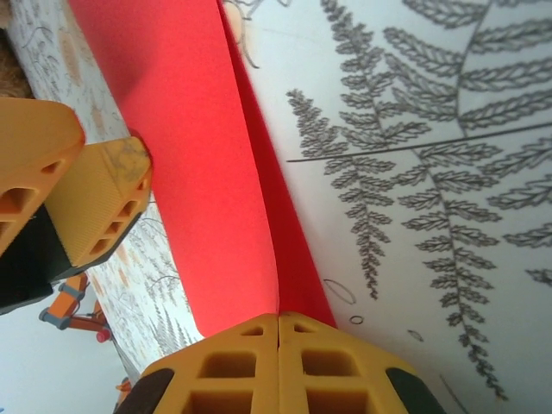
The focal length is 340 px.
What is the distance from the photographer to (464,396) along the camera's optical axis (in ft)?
0.223

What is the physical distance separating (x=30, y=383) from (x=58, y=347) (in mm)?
68

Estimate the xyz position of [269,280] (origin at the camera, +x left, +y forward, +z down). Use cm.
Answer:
(0.2, 10.4, 2.3)

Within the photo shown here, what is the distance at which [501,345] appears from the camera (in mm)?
58

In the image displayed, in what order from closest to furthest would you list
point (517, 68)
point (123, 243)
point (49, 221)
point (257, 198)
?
point (517, 68) < point (257, 198) < point (49, 221) < point (123, 243)

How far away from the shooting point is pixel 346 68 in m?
0.061

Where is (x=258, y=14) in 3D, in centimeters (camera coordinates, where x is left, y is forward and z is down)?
(0.4, 7.2, -4.1)

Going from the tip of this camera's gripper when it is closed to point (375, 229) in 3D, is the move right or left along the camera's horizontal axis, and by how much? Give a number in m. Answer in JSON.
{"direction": "right", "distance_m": 0.020}

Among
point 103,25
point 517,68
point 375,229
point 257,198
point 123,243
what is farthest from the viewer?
point 123,243

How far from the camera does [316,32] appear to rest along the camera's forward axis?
6.3 cm

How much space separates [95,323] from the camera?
66.1 centimetres

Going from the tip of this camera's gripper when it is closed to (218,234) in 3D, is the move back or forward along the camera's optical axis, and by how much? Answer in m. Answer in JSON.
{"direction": "forward", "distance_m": 0.027}

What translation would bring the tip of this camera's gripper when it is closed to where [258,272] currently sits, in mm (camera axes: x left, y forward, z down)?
(6, 14, -13)

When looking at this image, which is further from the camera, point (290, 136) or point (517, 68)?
point (290, 136)

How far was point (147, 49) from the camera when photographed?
111 mm

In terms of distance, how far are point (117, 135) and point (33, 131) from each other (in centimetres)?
7.8

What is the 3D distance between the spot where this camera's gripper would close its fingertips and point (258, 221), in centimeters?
3.1

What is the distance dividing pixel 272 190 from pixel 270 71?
2.9 centimetres

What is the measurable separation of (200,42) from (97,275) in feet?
1.503

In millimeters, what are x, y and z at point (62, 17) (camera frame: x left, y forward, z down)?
(110, 173, -97)

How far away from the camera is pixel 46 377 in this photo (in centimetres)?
61.5

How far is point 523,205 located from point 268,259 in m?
0.067

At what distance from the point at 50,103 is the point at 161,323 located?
199 mm

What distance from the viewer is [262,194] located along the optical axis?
0.092 m

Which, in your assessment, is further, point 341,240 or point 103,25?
point 103,25

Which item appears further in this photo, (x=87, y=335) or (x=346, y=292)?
(x=87, y=335)

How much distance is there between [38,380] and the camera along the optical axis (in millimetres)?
608
